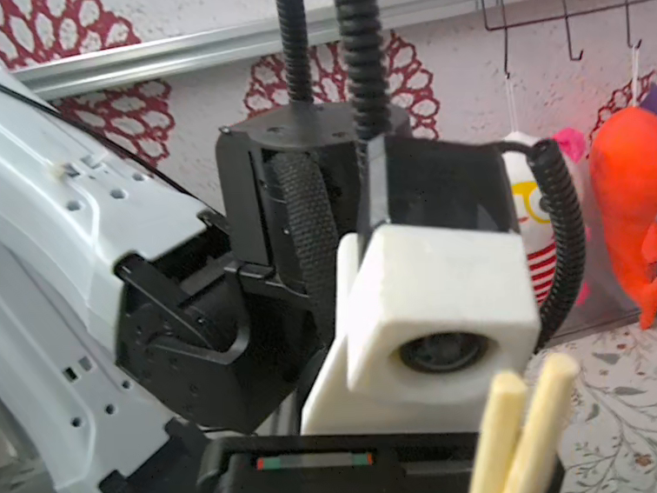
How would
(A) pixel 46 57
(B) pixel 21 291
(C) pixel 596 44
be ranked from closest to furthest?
(B) pixel 21 291
(C) pixel 596 44
(A) pixel 46 57

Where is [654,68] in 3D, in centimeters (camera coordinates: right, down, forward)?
(37.1, -19.1, 60.5)

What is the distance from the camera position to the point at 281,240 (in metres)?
0.21

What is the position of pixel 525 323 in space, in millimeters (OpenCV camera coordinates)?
(33, 12, 93)

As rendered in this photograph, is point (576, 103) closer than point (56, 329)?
No

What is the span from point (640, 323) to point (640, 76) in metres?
0.27

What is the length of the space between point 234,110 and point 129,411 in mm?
341

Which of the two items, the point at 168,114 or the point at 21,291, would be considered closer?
the point at 21,291

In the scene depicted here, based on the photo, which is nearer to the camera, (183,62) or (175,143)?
(183,62)

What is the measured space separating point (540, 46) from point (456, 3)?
10.1 cm

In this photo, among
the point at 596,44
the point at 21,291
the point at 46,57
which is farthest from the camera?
the point at 46,57

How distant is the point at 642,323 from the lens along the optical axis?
1.994ft

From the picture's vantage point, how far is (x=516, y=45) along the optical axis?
0.61 meters

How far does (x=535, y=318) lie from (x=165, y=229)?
0.735 ft

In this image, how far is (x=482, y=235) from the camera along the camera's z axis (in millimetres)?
103

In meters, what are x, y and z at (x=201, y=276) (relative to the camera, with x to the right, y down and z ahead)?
(-0.051, 0.013, 0.270)

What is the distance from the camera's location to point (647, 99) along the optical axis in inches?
24.09

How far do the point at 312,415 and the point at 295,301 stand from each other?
2.72 inches

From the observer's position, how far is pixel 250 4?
62.6cm

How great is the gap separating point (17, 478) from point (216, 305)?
0.60 metres

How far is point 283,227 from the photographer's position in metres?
0.21

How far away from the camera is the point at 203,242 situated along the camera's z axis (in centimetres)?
29.3

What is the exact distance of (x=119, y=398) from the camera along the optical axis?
0.41 m
